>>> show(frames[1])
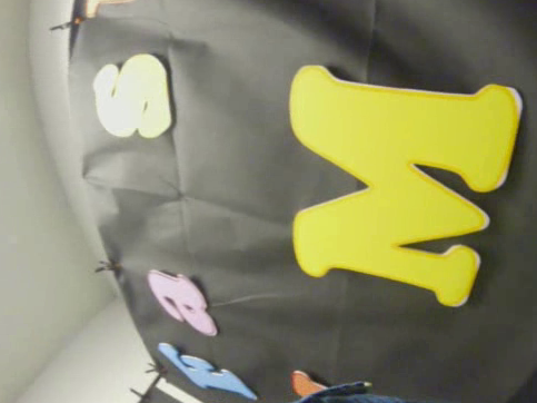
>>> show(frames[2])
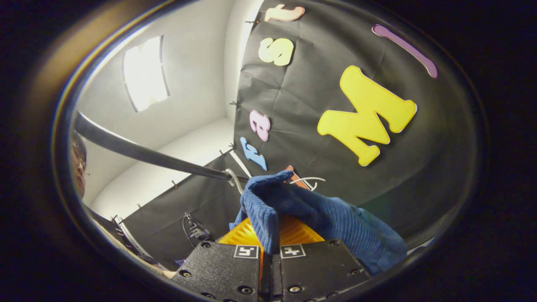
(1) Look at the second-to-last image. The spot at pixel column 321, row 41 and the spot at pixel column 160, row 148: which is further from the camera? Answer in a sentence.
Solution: The farther one is the spot at pixel column 160, row 148.
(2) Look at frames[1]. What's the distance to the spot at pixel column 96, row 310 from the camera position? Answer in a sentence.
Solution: The depth is 208.7 cm.
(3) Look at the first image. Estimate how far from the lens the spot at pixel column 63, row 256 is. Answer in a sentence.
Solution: It's 191.4 cm away.
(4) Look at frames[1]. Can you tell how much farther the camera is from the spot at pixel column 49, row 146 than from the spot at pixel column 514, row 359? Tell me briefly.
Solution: Looks like 141.7 cm.
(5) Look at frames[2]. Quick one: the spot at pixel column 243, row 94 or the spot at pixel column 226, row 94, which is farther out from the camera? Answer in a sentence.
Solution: The spot at pixel column 226, row 94 is further away.
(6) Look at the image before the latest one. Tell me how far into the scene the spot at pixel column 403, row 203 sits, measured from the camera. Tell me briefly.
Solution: Maybe 43.1 cm.
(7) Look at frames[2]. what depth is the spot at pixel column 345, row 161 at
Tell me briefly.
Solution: Roughly 49.5 cm from the viewpoint.
